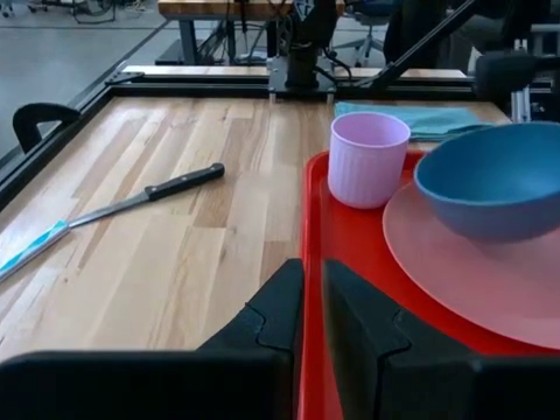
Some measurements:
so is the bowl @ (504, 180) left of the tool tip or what no
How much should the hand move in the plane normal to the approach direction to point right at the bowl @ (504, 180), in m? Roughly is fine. 0.23 m right, 0.05 m down.
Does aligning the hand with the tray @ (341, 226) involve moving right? yes
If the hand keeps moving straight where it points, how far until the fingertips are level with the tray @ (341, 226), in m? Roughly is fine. 0.30 m.
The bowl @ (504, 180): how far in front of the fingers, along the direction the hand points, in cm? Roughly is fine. 29 cm forward.
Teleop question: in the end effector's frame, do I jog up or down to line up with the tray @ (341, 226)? Down.
